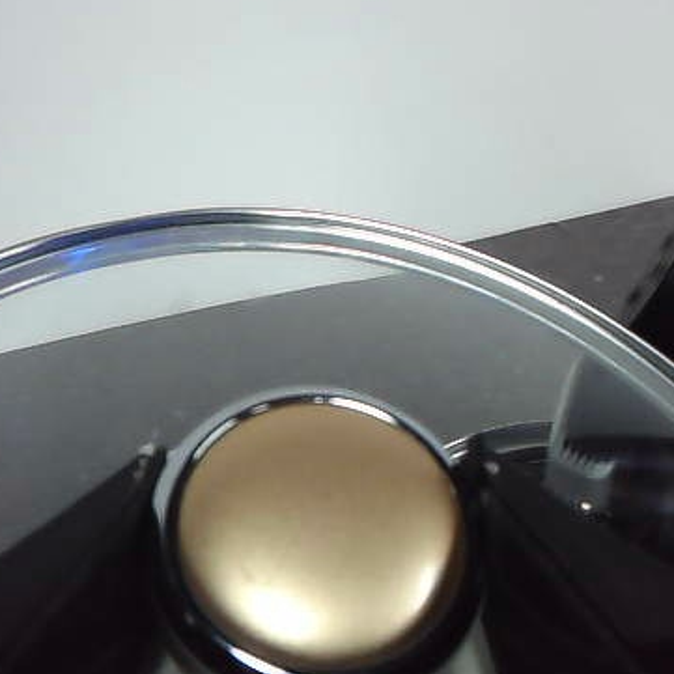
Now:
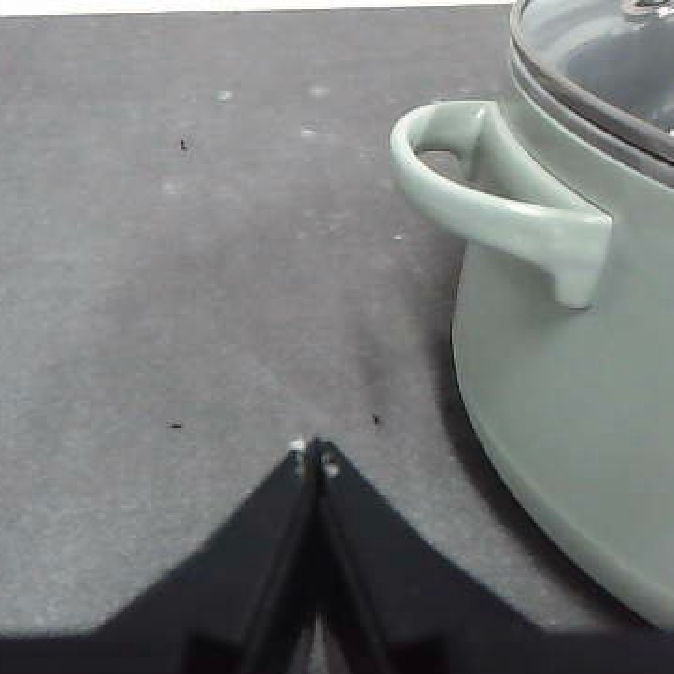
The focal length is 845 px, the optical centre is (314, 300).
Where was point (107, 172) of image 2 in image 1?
hidden
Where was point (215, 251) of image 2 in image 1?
hidden
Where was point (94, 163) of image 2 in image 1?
hidden
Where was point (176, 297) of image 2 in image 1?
out of view
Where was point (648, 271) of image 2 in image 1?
out of view
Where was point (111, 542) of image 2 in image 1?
out of view
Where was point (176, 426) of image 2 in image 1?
out of view
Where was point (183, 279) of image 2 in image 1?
out of view
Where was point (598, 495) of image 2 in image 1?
out of view
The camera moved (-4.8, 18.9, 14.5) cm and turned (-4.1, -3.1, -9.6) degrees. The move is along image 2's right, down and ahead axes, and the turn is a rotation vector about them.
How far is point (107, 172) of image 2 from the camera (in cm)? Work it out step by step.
In image 1: hidden, so can't triangulate
Estimated depth ≈ 47.7 cm
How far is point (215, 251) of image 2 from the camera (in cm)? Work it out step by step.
In image 1: hidden, so can't triangulate
Estimated depth ≈ 41.0 cm
